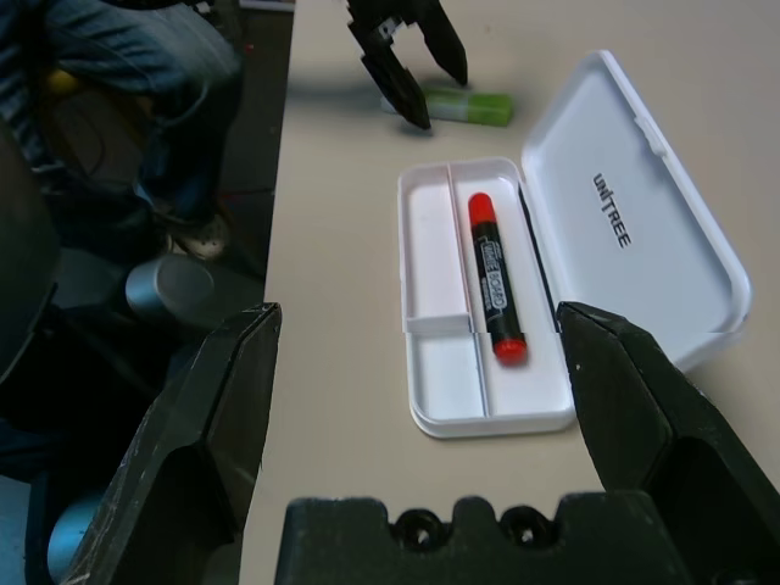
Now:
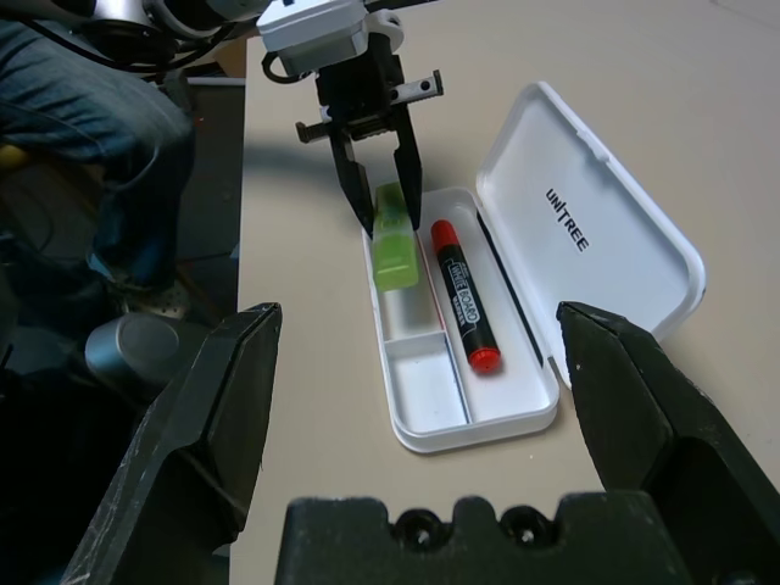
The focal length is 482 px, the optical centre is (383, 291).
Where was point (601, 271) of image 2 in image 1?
[640, 274]
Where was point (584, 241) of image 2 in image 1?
[626, 238]
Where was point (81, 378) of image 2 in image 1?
[121, 315]
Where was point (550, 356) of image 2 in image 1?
hidden
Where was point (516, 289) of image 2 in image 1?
[549, 278]
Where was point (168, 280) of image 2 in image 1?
[209, 215]
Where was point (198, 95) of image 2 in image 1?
[248, 20]
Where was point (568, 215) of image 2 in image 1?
[614, 205]
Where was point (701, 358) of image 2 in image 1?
[736, 372]
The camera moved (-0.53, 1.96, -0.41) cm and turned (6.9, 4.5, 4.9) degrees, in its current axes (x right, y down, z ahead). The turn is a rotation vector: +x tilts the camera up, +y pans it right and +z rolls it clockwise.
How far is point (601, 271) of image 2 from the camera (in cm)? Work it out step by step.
Same point in image 1: (640, 274)
Lens distortion: small
Without the rotation = (640, 274) rotated by (-6.9, -4.5, -4.9) degrees = (593, 312)
Disparity in y = 312 - 271 = 41 px
Pixels from centre = 312 - 291 = 21 px
Depth = (focal length * move down - pixels from centre * move ahead) / disparity = (482 * 1.96 - 21 * (-0.41)) / 41 = (944.72 - (-8.61)) / 41 = 953.33 / 41 = 23.3 cm
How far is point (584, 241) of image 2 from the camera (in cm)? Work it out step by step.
Same point in image 1: (626, 238)
Lens distortion: small
Without the rotation = (626, 238) rotated by (-6.9, -4.5, -4.9) degrees = (576, 279)
Disparity in y = 279 - 241 = 38 px
Pixels from centre = 279 - 291 = -12 px
Depth = (focal length * move down - pixels from centre * move ahead) / disparity = (482 * 1.96 - (-12) * (-0.41)) / 38 = (944.72 - 4.92) / 38 = 939.8 / 38 = 24.7 cm
